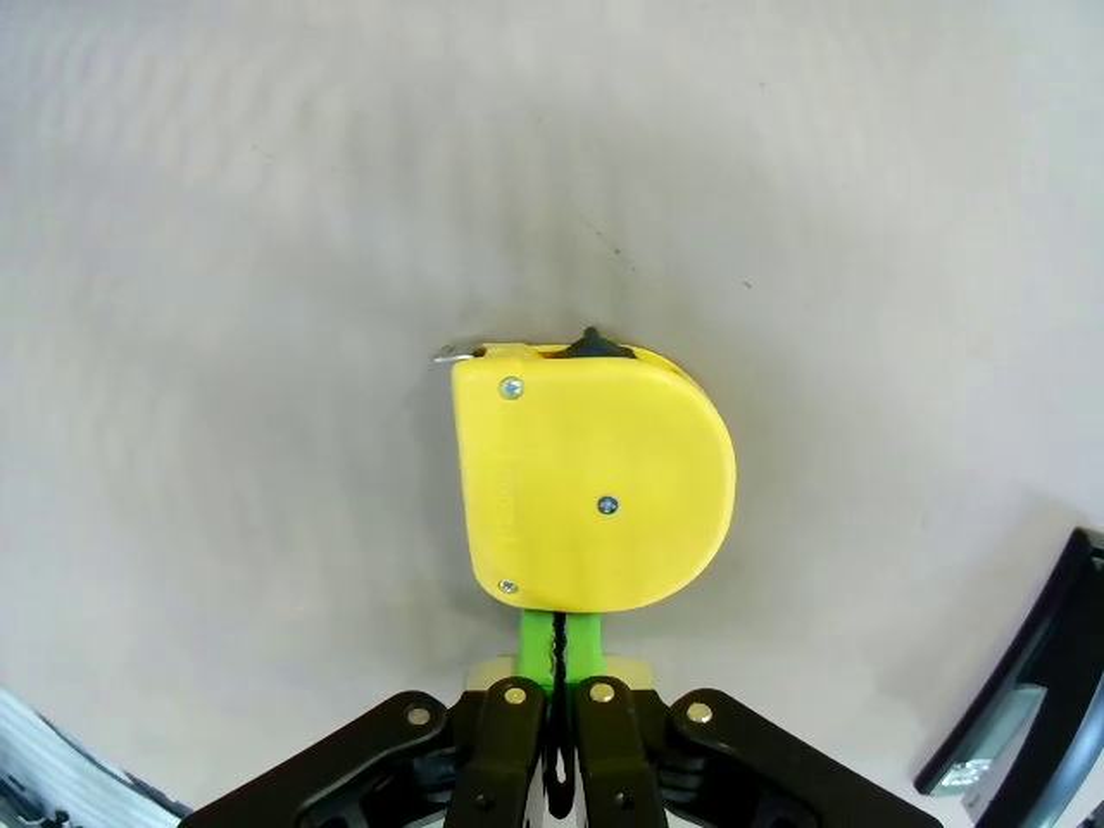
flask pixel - Not in view
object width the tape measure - 51 mm
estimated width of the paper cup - Not in this picture
